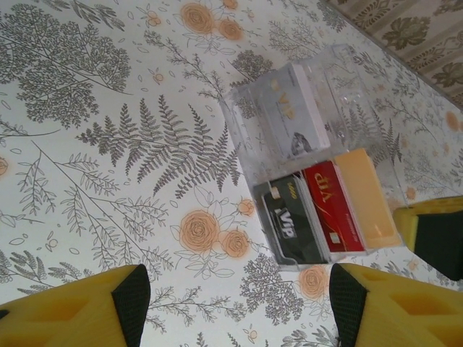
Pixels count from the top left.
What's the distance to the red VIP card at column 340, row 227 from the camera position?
roughly 27.0 cm

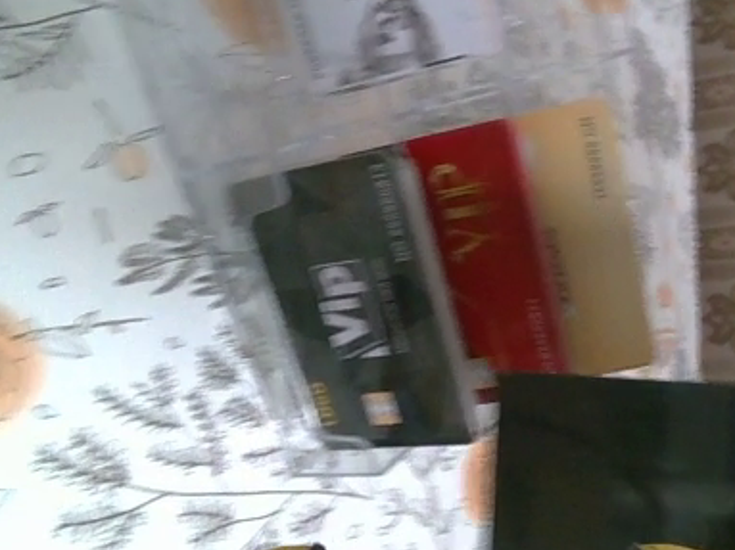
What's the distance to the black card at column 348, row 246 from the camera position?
roughly 20.8 cm

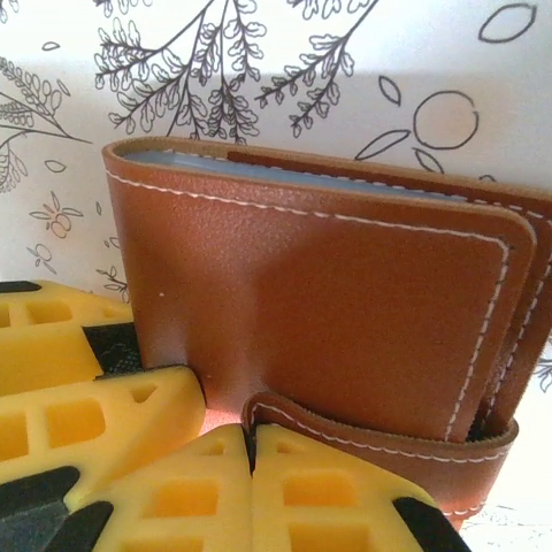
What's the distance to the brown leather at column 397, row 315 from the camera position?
roughly 7.0 cm

